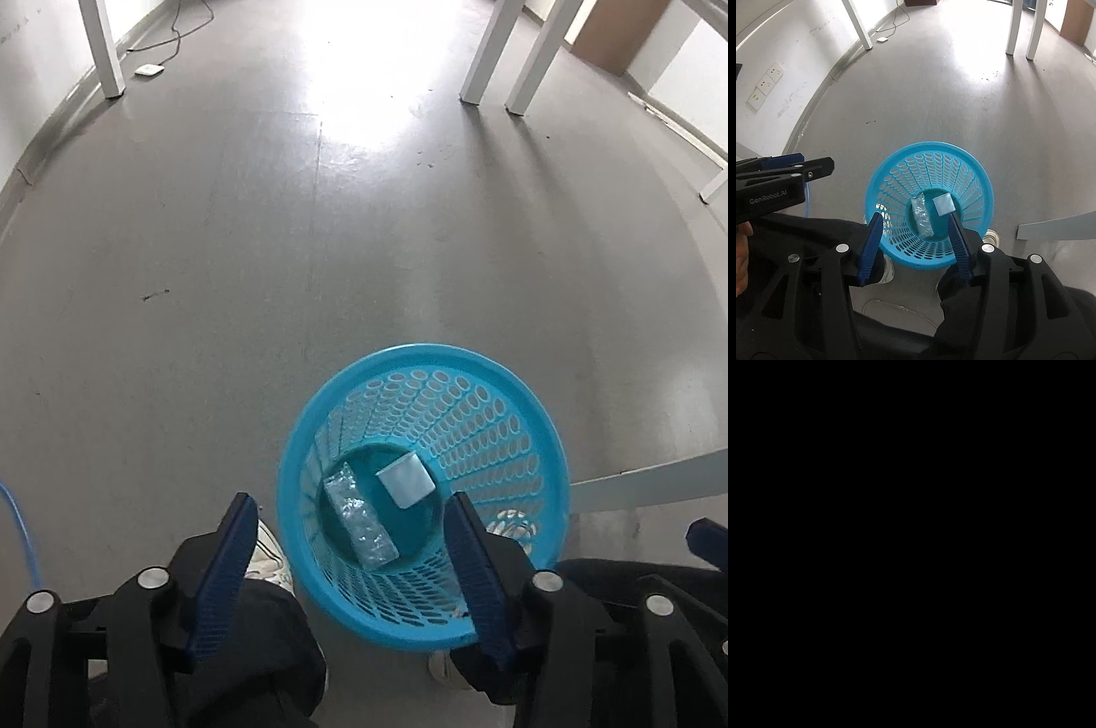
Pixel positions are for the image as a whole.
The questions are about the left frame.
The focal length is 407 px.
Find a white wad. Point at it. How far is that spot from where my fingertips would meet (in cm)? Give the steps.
Where the fingertips would meet: pixel (350, 511), depth ≈ 13.1 cm
White wad: pixel (405, 479), depth ≈ 54.3 cm
Ahead = object depth − fingertip depth = 54.3 − 13.1 = 41.2 cm
Right of the fingertips ≈ 7.3 cm
Down from the fingertips ≈ 6.7 cm
Total distance = √(ahead² + right² + down²) = √(41.2² + 7.3² + 6.7²) = 42.4 cm
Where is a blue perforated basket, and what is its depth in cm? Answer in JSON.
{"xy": [509, 417], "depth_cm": 37.7}
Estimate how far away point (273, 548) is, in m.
0.48
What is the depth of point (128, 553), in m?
0.47
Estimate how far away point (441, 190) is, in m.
0.73
